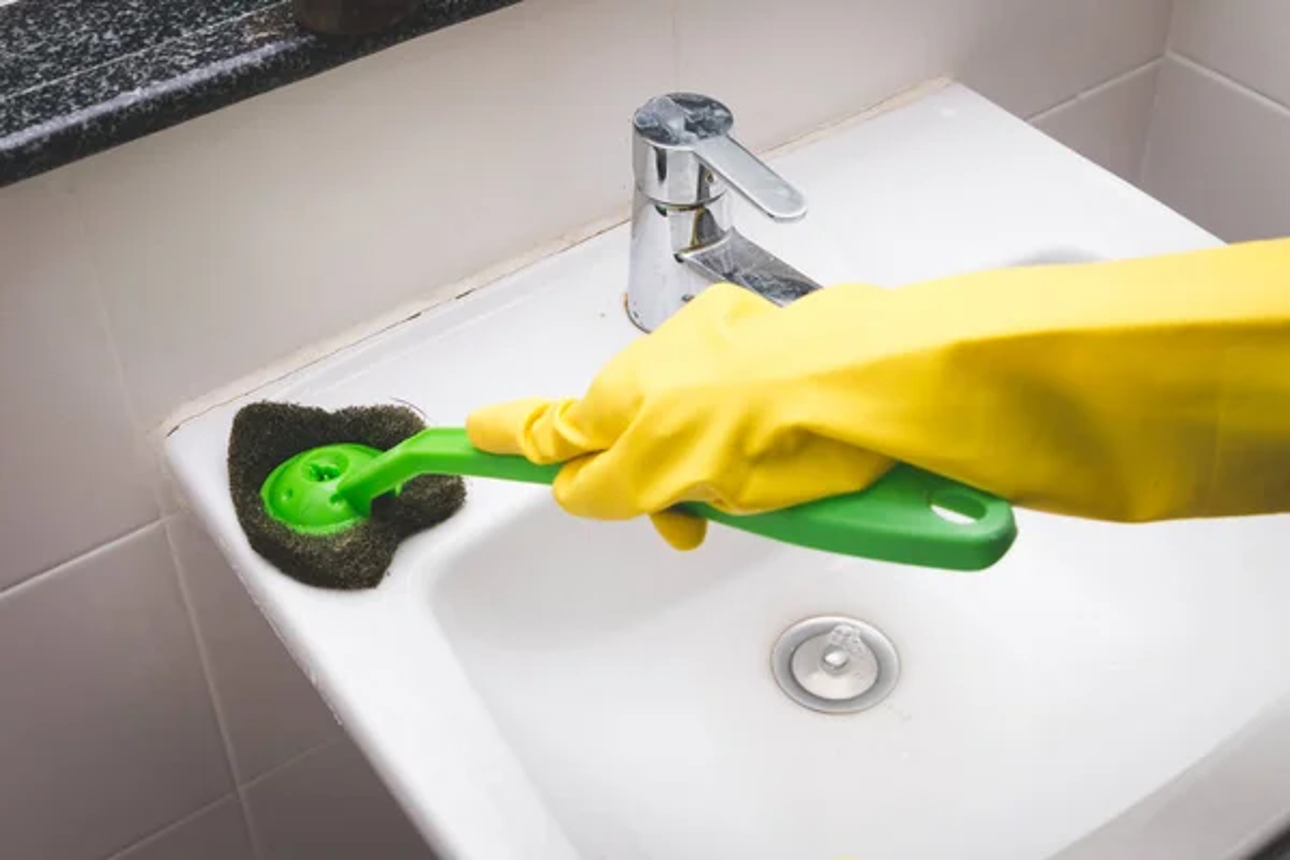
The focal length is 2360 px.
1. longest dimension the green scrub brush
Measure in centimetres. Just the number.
30.8
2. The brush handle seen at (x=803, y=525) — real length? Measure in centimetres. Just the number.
22.6
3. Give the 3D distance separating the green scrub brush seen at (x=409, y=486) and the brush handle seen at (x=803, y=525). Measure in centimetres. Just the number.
19.7
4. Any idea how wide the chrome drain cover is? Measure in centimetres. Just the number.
5.5
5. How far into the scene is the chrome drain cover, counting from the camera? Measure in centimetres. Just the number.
100.2
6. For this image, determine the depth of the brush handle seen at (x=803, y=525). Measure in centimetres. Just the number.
81.0
